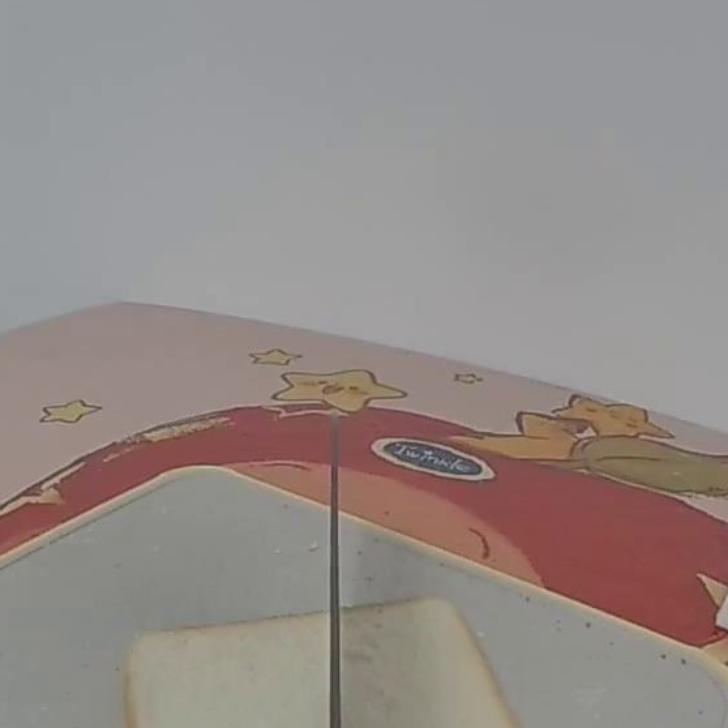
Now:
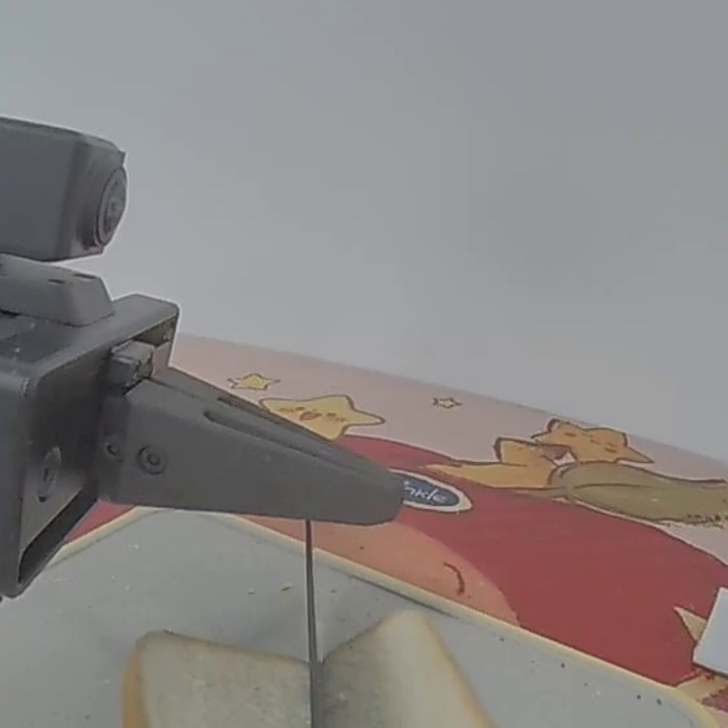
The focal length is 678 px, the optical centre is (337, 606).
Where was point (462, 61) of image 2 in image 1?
[484, 41]
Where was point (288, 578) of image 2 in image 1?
[314, 540]
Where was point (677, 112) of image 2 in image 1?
[698, 91]
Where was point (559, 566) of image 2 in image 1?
[582, 534]
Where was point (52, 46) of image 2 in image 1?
[73, 28]
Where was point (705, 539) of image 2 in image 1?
[726, 511]
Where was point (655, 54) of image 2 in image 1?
[675, 33]
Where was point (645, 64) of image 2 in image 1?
[665, 44]
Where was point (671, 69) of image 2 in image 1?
[691, 49]
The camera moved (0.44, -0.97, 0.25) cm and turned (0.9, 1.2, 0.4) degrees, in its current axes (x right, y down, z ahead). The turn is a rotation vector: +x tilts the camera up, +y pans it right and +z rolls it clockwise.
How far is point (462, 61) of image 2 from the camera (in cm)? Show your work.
Match in image 1: (484, 41)
Lens distortion: too large to triangulate
Depth ≈ 33.5 cm
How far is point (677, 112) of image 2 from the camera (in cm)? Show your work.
Match in image 1: (698, 91)
Lens distortion: too large to triangulate
Depth ≈ 29.1 cm
